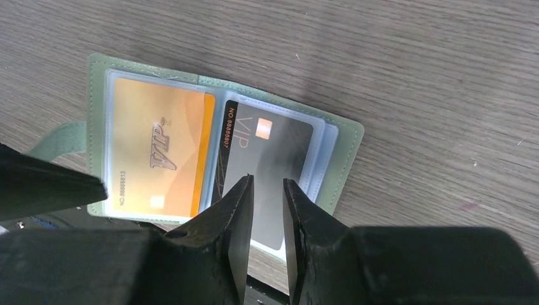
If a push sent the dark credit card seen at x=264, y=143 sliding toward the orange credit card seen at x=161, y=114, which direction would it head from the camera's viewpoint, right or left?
left
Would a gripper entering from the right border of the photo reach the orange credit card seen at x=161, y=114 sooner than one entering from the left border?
no
